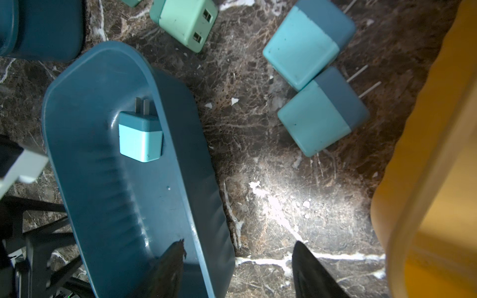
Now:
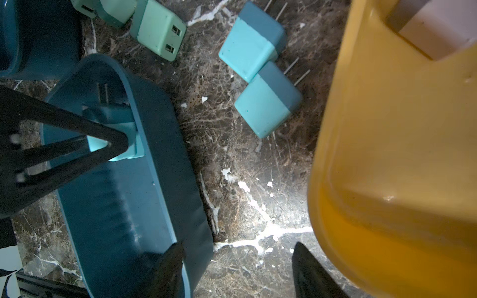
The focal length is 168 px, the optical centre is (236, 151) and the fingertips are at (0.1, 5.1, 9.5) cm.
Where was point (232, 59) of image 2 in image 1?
[281, 60]
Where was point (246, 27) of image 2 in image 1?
[306, 21]
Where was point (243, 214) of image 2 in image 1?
[271, 232]
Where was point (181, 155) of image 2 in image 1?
[206, 163]
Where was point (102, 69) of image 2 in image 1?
[120, 61]
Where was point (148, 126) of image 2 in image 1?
[175, 130]
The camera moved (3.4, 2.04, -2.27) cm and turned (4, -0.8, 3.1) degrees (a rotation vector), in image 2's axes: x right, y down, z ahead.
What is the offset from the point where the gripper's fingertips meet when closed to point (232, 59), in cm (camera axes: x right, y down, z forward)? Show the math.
Same point in image 1: (281, 60)
Lens distortion: small
Without the rotation = (281, 60) rotated by (-4, 0.8, -3.1) degrees = (277, 72)
Disparity in x = 277 - 232 = 45 px
Pixels from centre = 277 - 236 = 41 px
Depth = (focal length * move right - pixels from centre * move ahead) / disparity = (168 * 3.4 - 41 * (-2.27)) / 45 = (571.2 - (-93.07)) / 45 = 664.27 / 45 = 14.8 cm
Right of the camera: about -0.4 cm
Down from the camera: about -7.6 cm
From the fingertips = (right, down, depth) - fingertips = (-0.4, -7.6, 14.8) - (0.1, 5.1, 9.5) = (-0.5, -12.7, 5.3) cm
Between the fingers? no
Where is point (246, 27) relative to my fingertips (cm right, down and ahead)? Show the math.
Same point in image 1: (306, 21)
Lens distortion: small
Without the rotation = (306, 21) rotated by (-4, 0.8, -3.1) degrees = (299, 35)
Disparity in x = 299 - 246 = 53 px
Pixels from centre = 299 - 236 = 63 px
Depth = (focal length * move right - pixels from centre * move ahead) / disparity = (168 * 3.4 - 63 * (-2.27)) / 53 = (571.2 - (-143.01)) / 53 = 714.21 / 53 = 13.5 cm
Right of the camera: about 0.8 cm
Down from the camera: about -9.3 cm
From the fingertips = (right, down, depth) - fingertips = (0.8, -9.3, 13.5) - (0.1, 5.1, 9.5) = (0.7, -14.4, 4.0) cm
Between the fingers? no
